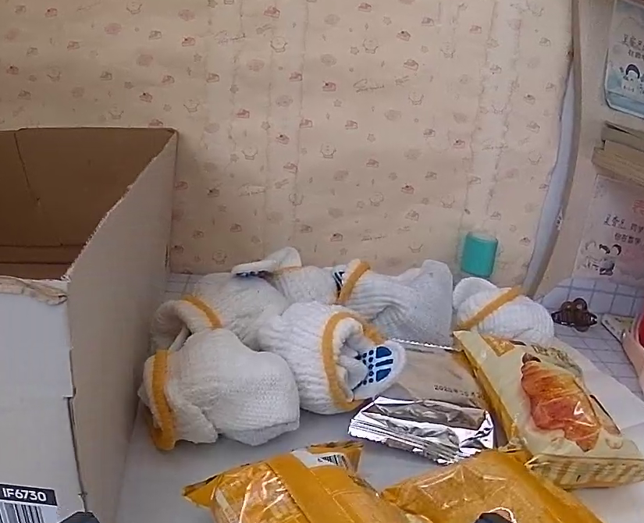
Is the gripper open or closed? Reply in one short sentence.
The gripper looks open, with its dark tips apart at the bottom edge.

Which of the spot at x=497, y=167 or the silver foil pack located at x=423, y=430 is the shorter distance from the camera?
The silver foil pack located at x=423, y=430 is in front.

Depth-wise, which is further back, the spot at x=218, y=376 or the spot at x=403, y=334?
It would be the spot at x=403, y=334.

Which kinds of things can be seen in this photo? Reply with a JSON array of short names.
["cardboard box", "rolled white socks or gloves", "yellow snack packets", "silver foil pack", "teal cylindrical object", "patterned wall covering", "small dark brown object"]

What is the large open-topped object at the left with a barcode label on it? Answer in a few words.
A cardboard box

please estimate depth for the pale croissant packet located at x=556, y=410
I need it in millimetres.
Maybe 259 millimeters.

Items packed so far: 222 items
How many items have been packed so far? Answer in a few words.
222 items

